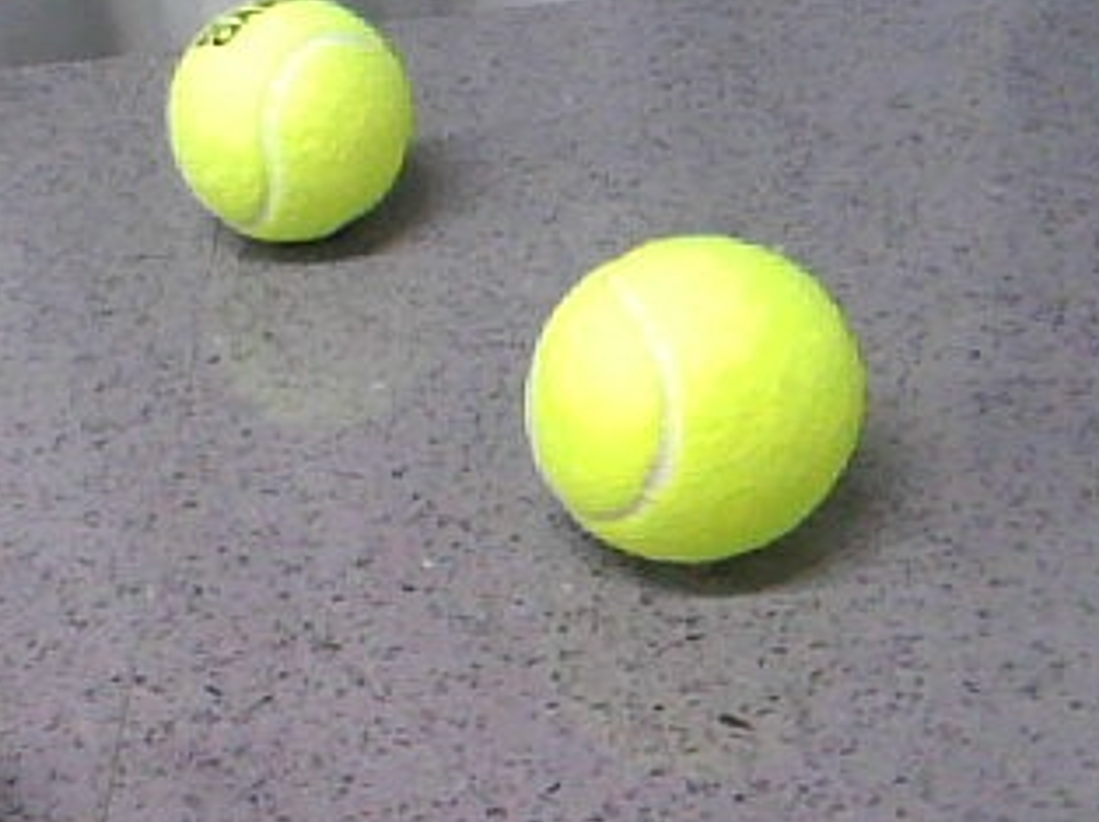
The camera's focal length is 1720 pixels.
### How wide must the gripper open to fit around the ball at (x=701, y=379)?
The breadth of the ball at (x=701, y=379) is about 0.067 meters.

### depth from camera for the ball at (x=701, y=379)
Along the camera's viewing axis, the ball at (x=701, y=379) is 0.330 meters out.

